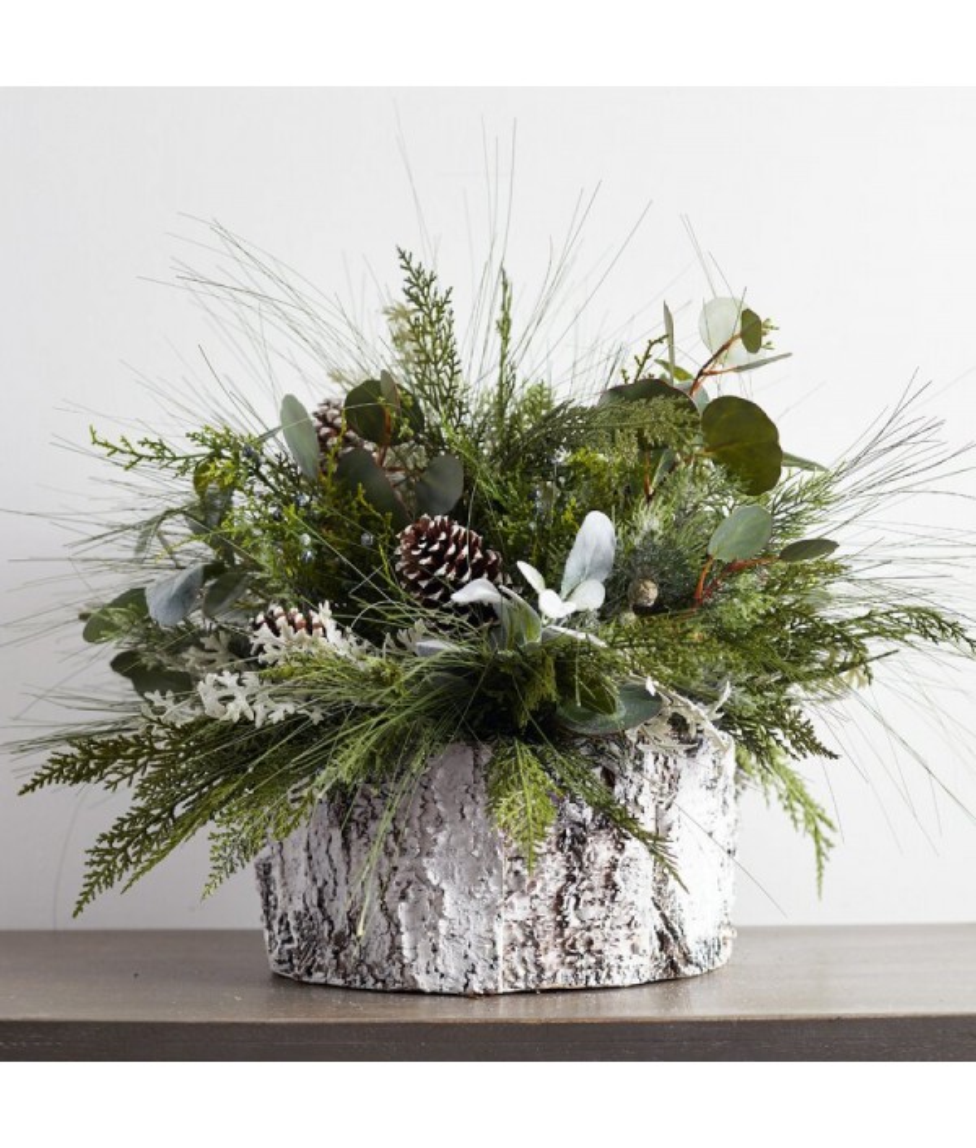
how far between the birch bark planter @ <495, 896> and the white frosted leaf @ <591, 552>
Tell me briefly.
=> About 0.2 m.
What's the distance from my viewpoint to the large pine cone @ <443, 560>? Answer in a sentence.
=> The depth is 1.2 m.
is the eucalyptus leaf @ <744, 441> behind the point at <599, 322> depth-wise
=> No
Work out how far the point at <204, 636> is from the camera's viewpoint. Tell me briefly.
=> Estimated at 1.3 m.
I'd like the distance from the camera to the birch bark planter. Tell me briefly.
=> 1.2 m from the camera.
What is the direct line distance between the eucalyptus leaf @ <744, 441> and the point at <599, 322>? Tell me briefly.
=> About 0.4 m.
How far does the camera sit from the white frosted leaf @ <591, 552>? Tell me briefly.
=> Approximately 1.2 m.
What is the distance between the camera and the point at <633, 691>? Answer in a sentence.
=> The depth is 1.2 m.
